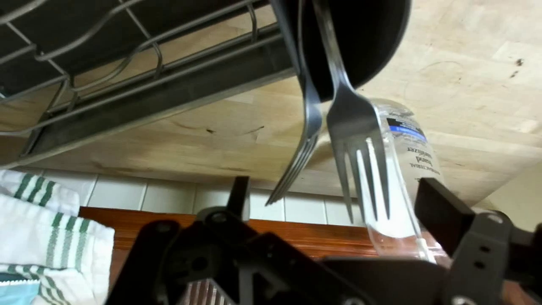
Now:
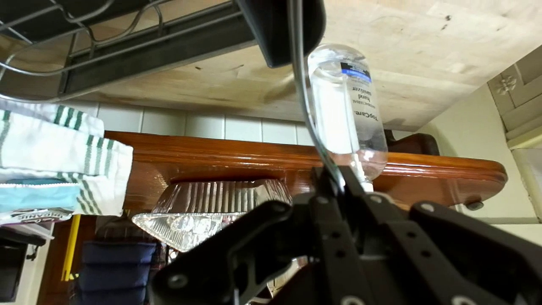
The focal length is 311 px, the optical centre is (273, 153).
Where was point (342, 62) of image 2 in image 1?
[389, 118]
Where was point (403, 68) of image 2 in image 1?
[460, 128]
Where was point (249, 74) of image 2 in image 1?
[270, 138]
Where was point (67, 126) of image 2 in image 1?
[30, 202]
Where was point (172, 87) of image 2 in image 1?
[179, 154]
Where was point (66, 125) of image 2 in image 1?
[29, 200]
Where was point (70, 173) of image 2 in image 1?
[27, 265]
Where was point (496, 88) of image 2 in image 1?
out of view
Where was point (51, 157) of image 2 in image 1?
[3, 243]
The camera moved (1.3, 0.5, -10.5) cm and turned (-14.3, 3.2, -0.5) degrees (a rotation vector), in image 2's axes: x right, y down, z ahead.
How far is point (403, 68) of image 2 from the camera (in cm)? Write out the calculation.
Same point in image 1: (460, 128)
Lens distortion: small
With the camera's turn undone = (460, 128) rotated by (14.3, -3.2, 0.5) degrees = (446, 50)
Parallax in x = 446 - 403 = 43 px
Pixels from centre = 446 - 273 = 173 px
Depth = (focal length * move right - pixels from centre * move ahead) / parallax = (311 * 1.3 - 173 * (-10.5)) / 43 = (404.3 - (-1816.5)) / 43 = 2220.8 / 43 = 51.6 cm
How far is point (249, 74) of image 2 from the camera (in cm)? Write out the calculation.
Same point in image 1: (270, 138)
Lens distortion: small
With the camera's turn undone = (270, 138) rotated by (14.3, -3.2, 0.5) degrees = (252, 57)
Parallax in y = 57 - 74 = -17 px
Pixels from centre = 57 - 153 = -96 px
Depth = (focal length * move down - pixels from centre * move ahead) / parallax = (311 * 0.5 - (-96) * (-10.5)) / (-17) = (155.5 - 1008) / (-17) = -852.5 / (-17) = 50.1 cm
